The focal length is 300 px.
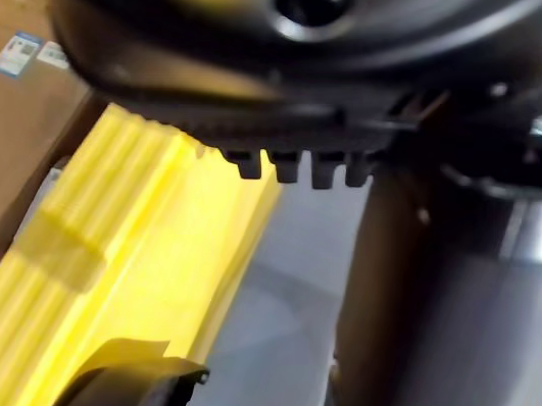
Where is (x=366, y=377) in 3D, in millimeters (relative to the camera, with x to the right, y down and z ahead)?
(19, 35, 57)

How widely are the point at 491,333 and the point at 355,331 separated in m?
0.024

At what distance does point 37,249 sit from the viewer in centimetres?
16.9

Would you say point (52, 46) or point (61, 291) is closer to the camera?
point (61, 291)

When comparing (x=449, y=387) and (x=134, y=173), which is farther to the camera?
(x=134, y=173)

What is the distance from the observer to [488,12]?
40 mm

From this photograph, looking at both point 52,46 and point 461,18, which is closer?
point 461,18

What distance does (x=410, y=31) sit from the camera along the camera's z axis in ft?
0.136

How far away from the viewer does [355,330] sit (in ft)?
0.199

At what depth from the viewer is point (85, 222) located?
0.171m

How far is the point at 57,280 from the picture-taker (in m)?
0.161

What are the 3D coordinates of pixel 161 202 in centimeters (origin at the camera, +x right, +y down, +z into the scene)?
(-6.5, 0.0, 18.9)

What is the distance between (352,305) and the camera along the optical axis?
63 mm

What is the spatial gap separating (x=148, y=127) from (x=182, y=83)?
15.1cm

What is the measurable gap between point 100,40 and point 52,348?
0.161 metres

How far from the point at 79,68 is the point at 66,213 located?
147 mm

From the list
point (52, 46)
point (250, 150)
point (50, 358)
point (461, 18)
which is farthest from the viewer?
point (52, 46)

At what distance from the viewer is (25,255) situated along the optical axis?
0.554ft

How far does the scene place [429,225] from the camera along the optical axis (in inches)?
1.75

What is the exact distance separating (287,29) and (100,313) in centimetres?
17.6

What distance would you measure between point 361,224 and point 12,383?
181mm

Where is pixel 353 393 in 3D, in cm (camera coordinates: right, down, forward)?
(1.8, 4.1, 6.1)

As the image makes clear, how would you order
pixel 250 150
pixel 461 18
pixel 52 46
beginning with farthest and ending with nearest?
pixel 52 46, pixel 250 150, pixel 461 18
